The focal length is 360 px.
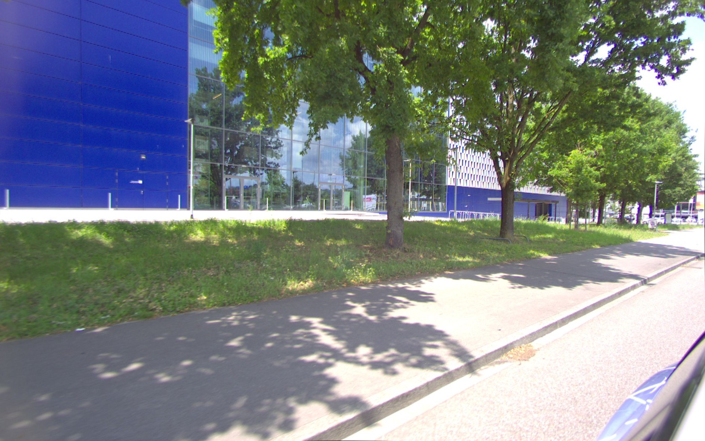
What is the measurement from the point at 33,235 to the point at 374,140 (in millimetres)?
7770

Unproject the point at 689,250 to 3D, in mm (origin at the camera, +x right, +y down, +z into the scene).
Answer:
(14905, 1435, 15909)

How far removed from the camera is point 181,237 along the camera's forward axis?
9026 mm

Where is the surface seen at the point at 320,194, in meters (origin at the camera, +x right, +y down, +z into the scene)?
(-2.21, -1.65, 29.48)

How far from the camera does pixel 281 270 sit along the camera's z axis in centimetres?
728

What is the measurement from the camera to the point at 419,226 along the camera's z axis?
17309 mm

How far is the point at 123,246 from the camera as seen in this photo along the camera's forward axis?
8.16 m

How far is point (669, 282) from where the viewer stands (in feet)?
28.6

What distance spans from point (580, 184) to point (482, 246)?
1404 centimetres

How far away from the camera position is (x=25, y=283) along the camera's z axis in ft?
17.9

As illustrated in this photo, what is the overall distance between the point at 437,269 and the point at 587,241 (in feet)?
41.2

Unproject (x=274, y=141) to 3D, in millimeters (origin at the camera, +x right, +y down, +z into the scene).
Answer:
(-8440, -8294, 41885)

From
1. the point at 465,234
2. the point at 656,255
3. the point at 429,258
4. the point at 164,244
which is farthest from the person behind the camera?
the point at 465,234

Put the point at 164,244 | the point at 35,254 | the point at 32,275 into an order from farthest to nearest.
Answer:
the point at 164,244, the point at 35,254, the point at 32,275

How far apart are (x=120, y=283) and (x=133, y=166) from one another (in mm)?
17570

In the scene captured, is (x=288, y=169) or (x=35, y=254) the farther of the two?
(x=288, y=169)

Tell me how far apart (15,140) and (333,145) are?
19.8m

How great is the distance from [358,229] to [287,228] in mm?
2981

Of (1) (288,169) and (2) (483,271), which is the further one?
(1) (288,169)

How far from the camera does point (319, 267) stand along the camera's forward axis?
7.86 meters

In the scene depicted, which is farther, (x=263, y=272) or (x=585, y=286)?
(x=585, y=286)

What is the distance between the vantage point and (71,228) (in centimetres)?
893

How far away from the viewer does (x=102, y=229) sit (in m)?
9.22
